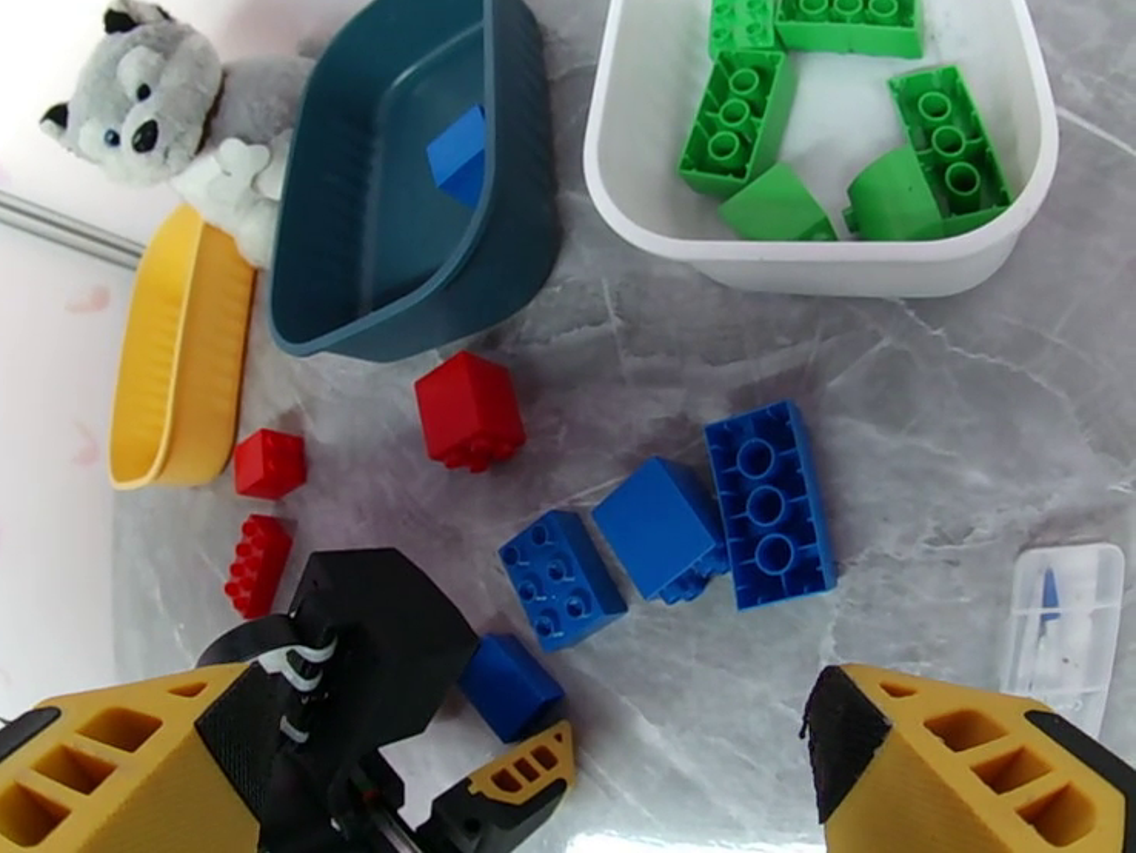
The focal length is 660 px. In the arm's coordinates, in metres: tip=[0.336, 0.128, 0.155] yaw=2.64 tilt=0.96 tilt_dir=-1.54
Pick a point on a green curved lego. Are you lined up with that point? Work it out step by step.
Green curved lego: pixel (744, 2)
Where the gripper would land if lowered vertically: (788, 631)
Error right in the picture ≈ 0.030 m, ignoring height (the point only appears left of the landing spot because of the viewpoint)
Error up in the picture ≈ 0.251 m
Picture right, in the arm's axes = (cos(yaw), sin(yaw)) = (cos(2.64), sin(2.64)) = (-0.877, 0.481)
Picture up, in the arm's axes = (-sin(yaw), cos(yaw)) = (-0.481, -0.877)
Move = error right × picture right + error up × picture up = 0.030 × (-0.877, 0.481) + 0.251 × (-0.481, -0.877) = (-0.147, -0.206) m
New position = tip + move = (0.336, 0.128) + (-0.147, -0.206) = (0.189, -0.078) m
Distance to move = √((-0.147)² + (-0.206)²) = 0.253 m
Lined up (within 0.02 m)? 0.253 ≥ 0.02, so no
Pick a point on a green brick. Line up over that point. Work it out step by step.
Green brick: pixel (825, 16)
Where the gripper would land if lowered vertically: (788, 631)
Error right in the picture ≈ 0.062 m
Error up in the picture ≈ 0.232 m
Picture right, in the arm's axes = (cos(yaw), sin(yaw)) = (cos(2.64), sin(2.64)) = (-0.877, 0.481)
Picture up, in the arm's axes = (-sin(yaw), cos(yaw)) = (-0.481, -0.877)
Move = error right × picture right + error up × picture up = 0.062 × (-0.877, 0.481) + 0.232 × (-0.481, -0.877) = (-0.166, -0.174) m
New position = tip + move = (0.336, 0.128) + (-0.166, -0.174) = (0.170, -0.046) m
Distance to move = √((-0.166)² + (-0.174)²) = 0.240 m
Lined up to begin with (within 0.02 m)? 0.240 ≥ 0.02, so no
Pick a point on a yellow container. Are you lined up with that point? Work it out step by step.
Yellow container: pixel (183, 344)
Where the gripper would land if lowered vertically: (788, 631)
Error right in the picture ≈ -0.370 m
Error up in the picture ≈ 0.174 m
Picture right, in the arm's axes = (cos(yaw), sin(yaw)) = (cos(2.64), sin(2.64)) = (-0.877, 0.481)
Picture up, in the arm's axes = (-sin(yaw), cos(yaw)) = (-0.481, -0.877)
Move = error right × picture right + error up × picture up = -0.370 × (-0.877, 0.481) + 0.174 × (-0.481, -0.877) = (0.241, -0.331) m
New position = tip + move = (0.336, 0.128) + (0.241, -0.331) = (0.577, -0.203) m
Distance to move = √(0.241² + (-0.331)²) = 0.409 m
Lined up (within 0.02 m)? 0.409 ≥ 0.02, so no
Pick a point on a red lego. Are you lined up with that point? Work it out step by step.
Red lego: pixel (467, 396)
Where the gripper would land if lowered vertically: (788, 631)
Error right in the picture ≈ -0.119 m
Error up in the picture ≈ 0.099 m
Picture right, in the arm's axes = (cos(yaw), sin(yaw)) = (cos(2.64), sin(2.64)) = (-0.877, 0.481)
Picture up, in the arm's axes = (-sin(yaw), cos(yaw)) = (-0.481, -0.877)
Move = error right × picture right + error up × picture up = -0.119 × (-0.877, 0.481) + 0.099 × (-0.481, -0.877) = (0.057, -0.144) m
New position = tip + move = (0.336, 0.128) + (0.057, -0.144) = (0.393, -0.016) m
Distance to move = √(0.057² + (-0.144)²) = 0.155 m
Lined up (within 0.02 m)? 0.155 ≥ 0.02, so no
